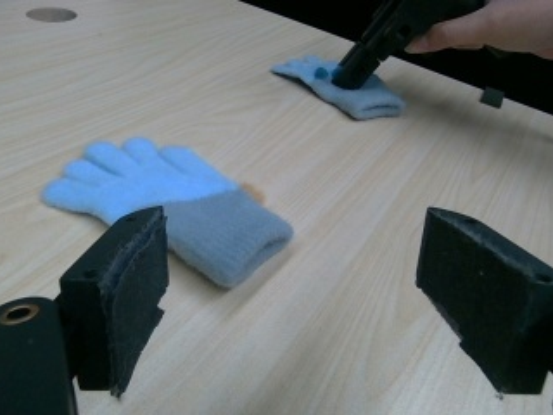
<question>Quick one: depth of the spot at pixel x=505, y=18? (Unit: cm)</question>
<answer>27.5</answer>
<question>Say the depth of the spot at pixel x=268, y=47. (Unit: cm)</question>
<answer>42.3</answer>
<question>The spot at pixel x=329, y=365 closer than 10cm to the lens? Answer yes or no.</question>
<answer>No</answer>
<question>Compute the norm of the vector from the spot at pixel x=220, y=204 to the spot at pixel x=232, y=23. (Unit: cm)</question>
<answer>34.4</answer>
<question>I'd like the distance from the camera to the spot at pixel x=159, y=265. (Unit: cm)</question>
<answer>9.2</answer>
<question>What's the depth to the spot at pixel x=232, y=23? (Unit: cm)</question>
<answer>45.9</answer>
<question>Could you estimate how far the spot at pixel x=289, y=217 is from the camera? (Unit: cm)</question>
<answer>22.5</answer>
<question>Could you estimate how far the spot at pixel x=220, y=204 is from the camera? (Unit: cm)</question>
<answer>20.1</answer>
